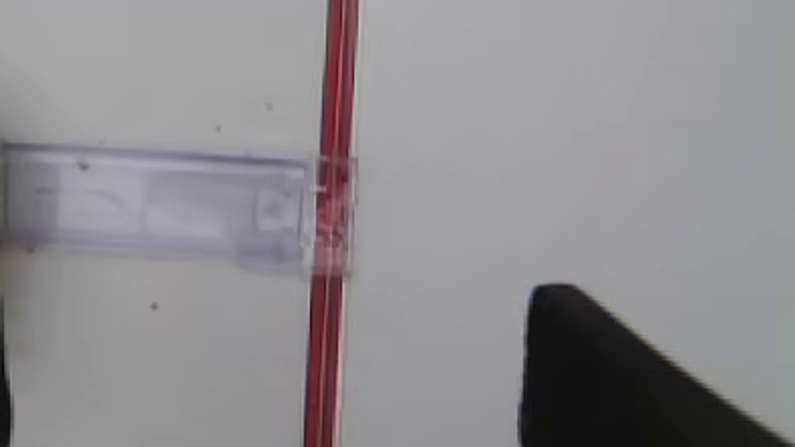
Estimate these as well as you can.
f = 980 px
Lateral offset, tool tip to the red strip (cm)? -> 1.6 right
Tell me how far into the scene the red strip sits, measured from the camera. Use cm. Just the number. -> 32.4
